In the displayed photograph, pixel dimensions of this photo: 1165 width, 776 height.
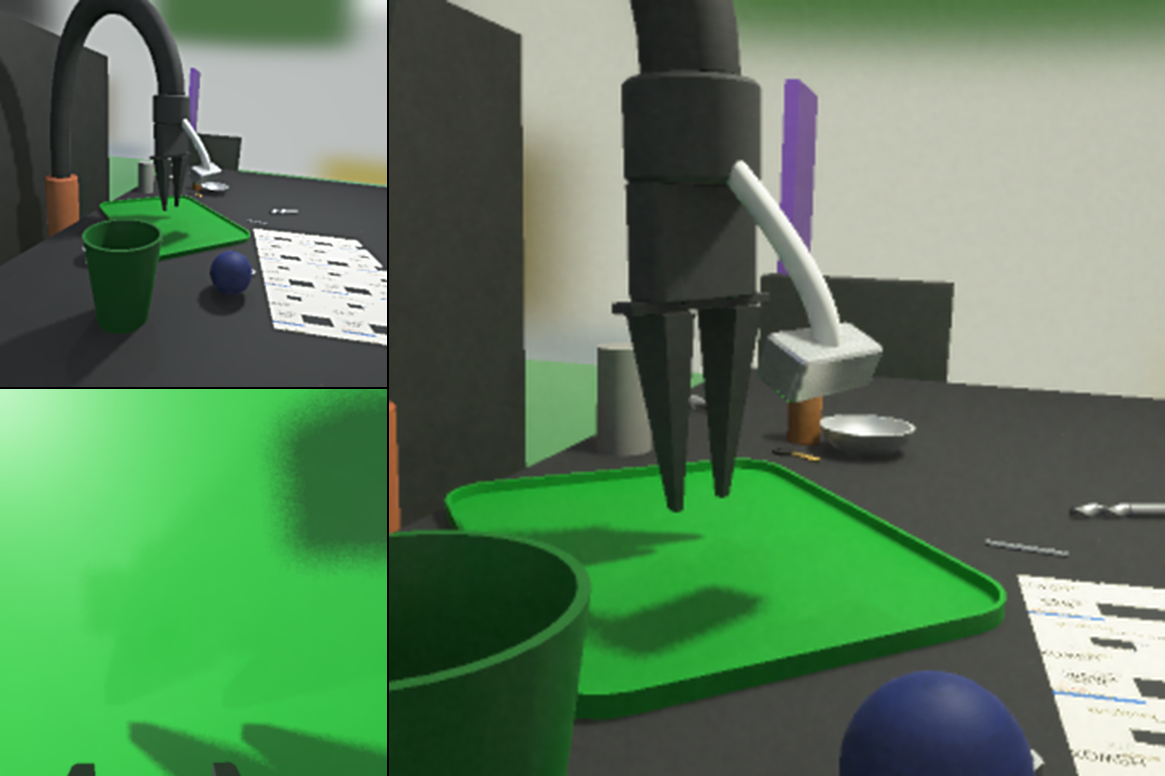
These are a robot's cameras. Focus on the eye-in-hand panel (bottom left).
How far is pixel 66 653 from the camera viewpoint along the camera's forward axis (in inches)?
4.71

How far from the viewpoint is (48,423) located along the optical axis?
0.098m

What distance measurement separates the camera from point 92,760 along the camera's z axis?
0.441 ft

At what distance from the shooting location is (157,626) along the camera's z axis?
0.118 metres

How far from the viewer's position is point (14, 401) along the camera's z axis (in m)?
0.096

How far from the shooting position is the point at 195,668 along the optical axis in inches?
4.86

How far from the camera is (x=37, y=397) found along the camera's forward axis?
9.6 centimetres

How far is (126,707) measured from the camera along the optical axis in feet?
0.418

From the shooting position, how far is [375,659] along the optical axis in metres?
0.125
